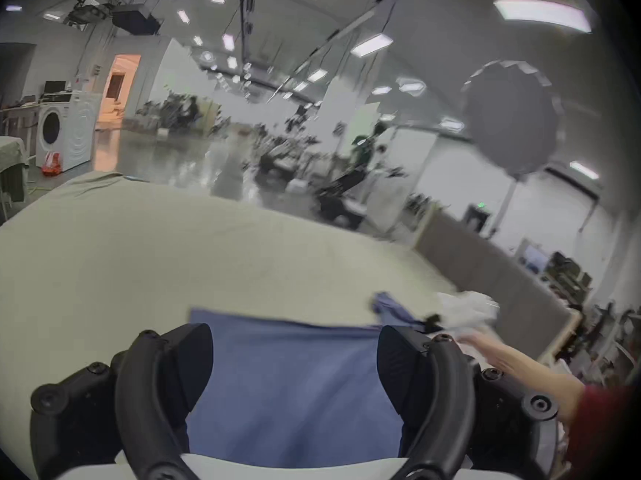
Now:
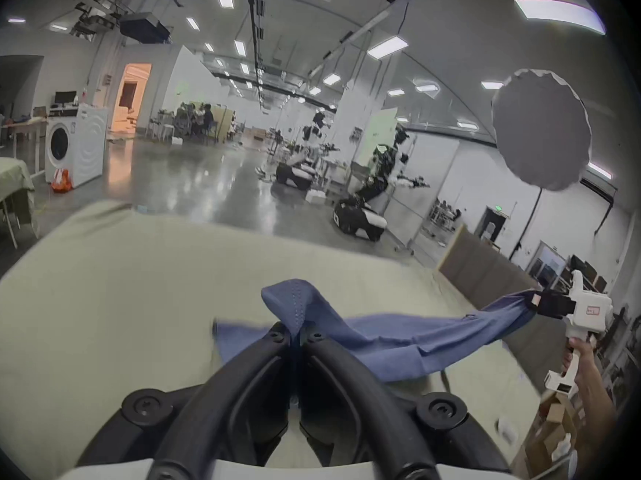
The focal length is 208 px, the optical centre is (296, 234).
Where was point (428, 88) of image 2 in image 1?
[412, 87]
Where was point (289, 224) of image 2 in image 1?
[270, 210]
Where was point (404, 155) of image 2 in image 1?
[382, 146]
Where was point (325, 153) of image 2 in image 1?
[307, 145]
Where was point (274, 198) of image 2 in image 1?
[256, 187]
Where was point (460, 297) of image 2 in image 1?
[434, 272]
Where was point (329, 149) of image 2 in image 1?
[311, 142]
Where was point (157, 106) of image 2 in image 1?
[144, 98]
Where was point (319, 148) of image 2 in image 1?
[301, 140]
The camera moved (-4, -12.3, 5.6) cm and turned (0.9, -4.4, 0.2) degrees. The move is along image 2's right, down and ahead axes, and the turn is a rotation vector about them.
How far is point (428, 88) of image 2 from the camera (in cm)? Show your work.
Same point in image 1: (412, 87)
Lens distortion: too large to triangulate
Estimated depth ≈ 557.2 cm
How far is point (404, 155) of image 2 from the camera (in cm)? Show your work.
Same point in image 1: (382, 146)
Lens distortion: too large to triangulate
Estimated depth ≈ 215.6 cm
